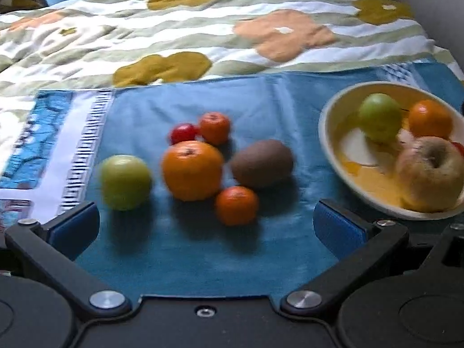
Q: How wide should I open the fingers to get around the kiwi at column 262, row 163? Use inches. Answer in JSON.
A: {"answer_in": 2.5}
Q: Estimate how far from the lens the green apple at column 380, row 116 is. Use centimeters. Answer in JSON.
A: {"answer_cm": 32.4}
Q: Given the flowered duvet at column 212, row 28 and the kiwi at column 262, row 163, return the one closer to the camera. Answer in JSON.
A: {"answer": "kiwi"}
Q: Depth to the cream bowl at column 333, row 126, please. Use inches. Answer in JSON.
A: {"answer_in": 14.0}
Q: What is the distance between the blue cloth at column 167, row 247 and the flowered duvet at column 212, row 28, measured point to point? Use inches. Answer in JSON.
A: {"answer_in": 31.2}
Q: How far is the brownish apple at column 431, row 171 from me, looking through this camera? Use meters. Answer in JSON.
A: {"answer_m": 0.243}
